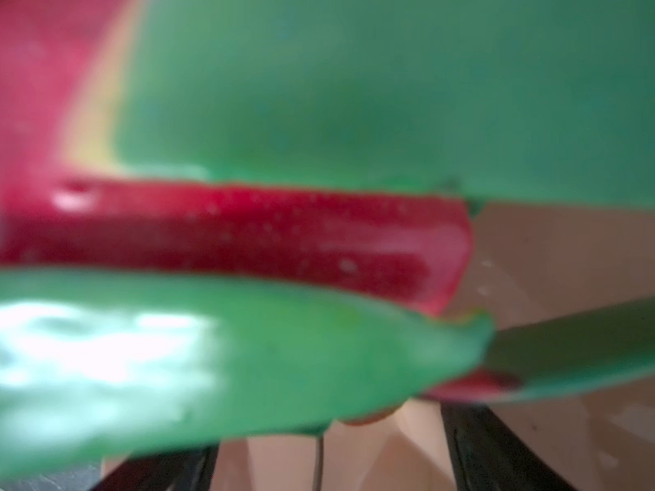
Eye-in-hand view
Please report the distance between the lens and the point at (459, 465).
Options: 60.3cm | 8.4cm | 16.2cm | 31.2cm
8.4cm
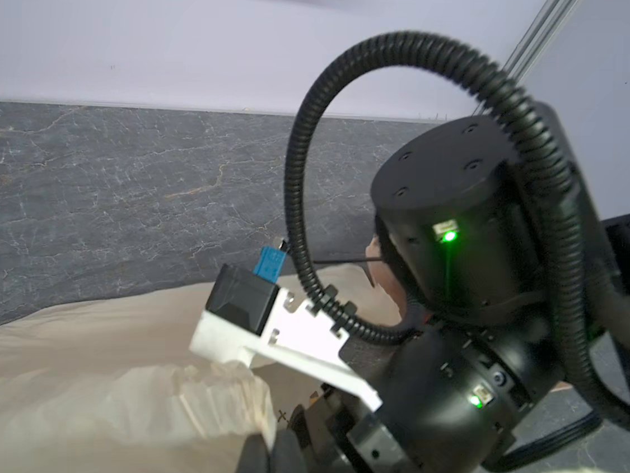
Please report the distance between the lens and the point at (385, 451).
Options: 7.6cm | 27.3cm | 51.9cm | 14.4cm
14.4cm
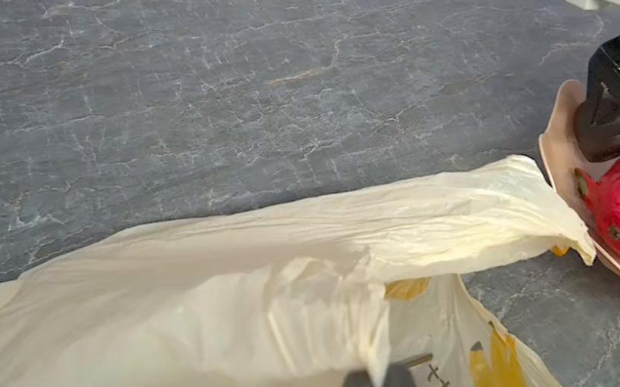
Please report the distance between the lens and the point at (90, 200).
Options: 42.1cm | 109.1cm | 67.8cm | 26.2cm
42.1cm
